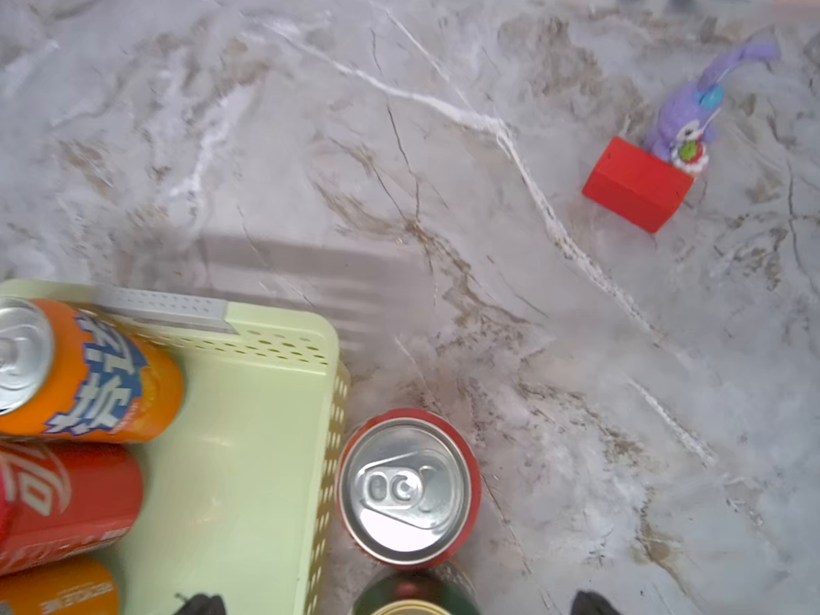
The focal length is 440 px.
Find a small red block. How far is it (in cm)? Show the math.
Location: (638, 186)
Endpoints: (597, 163), (678, 208)
Size in pixels = sqrt((678 - 597)^2 + (208 - 163)^2) = 93 px
Real size ≈ 5.8 cm
Depth = focal length * real size / size in pixels = 440 * 5.8 / 93 = 27.4 cm
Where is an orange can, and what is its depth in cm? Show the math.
Location: (45, 370)
Endpoints: (58, 437), (68, 305)
Size in pixels = sqrt((68 - 58)^2 + (437 - 305)^2) = 132 px
Real size ≈ 6.3 cm
Depth = focal length * real size / size in pixels = 440 * 6.3 / 132 = 21.0 cm
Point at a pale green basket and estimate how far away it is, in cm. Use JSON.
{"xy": [229, 528], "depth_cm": 29.5}
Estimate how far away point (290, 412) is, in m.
0.306
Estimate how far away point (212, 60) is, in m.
0.374
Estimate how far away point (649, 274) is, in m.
0.308
